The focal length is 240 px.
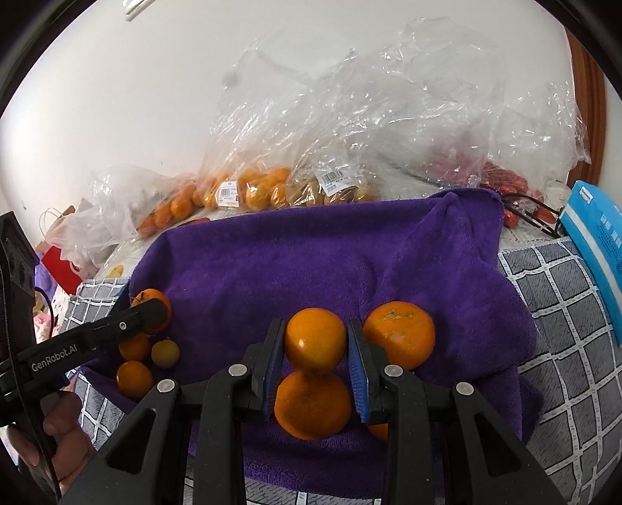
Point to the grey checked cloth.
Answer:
[560,330]

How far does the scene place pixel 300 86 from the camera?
0.821 feet

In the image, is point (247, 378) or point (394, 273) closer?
point (247, 378)

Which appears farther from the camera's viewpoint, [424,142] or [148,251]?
[148,251]

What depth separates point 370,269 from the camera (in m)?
0.185

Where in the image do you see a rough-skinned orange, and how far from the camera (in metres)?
(400,333), 0.113 metres

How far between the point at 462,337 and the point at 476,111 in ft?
0.599

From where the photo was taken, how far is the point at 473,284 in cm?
12.6

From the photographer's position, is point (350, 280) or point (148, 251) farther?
point (148, 251)

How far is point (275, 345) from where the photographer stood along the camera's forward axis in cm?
9.5

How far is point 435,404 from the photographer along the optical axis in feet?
0.202

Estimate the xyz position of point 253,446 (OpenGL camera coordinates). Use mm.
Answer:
(-35, -103, -103)

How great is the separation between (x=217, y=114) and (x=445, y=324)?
36.1 centimetres

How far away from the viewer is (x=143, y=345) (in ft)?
0.507

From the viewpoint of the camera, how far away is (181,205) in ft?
1.176

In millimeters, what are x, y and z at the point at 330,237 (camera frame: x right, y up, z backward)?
(13, 25, -220)

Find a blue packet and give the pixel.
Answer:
(594, 248)

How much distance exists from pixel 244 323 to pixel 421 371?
0.131m

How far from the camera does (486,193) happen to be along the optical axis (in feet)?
0.568

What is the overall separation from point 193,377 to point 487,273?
21.4cm
